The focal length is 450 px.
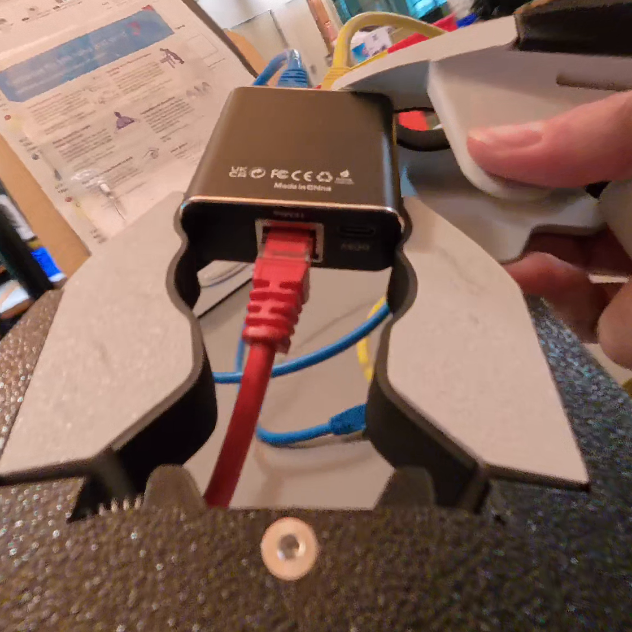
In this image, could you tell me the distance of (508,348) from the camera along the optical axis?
0.082m

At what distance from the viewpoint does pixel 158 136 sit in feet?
1.581

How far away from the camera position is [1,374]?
7.3 cm

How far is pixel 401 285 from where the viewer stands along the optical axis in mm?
101

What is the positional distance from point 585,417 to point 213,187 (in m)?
0.085

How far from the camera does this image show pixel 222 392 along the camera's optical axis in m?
0.357

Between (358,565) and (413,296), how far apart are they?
50mm

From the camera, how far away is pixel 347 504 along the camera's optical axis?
224 mm

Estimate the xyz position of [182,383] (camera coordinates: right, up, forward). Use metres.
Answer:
(-0.021, -0.009, 0.073)

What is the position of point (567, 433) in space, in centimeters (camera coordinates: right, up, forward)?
(3.5, -1.5, 7.1)

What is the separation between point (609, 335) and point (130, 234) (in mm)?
124

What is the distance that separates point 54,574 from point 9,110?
562 mm

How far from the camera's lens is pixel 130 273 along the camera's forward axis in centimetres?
9.2

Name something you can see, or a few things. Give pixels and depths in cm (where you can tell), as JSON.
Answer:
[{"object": "instruction sheet", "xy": [80, 93], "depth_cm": 46.9}, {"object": "small black switch", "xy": [297, 146], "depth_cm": 11.5}, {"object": "red ethernet cord", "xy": [277, 287]}]

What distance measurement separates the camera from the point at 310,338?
1.201 feet
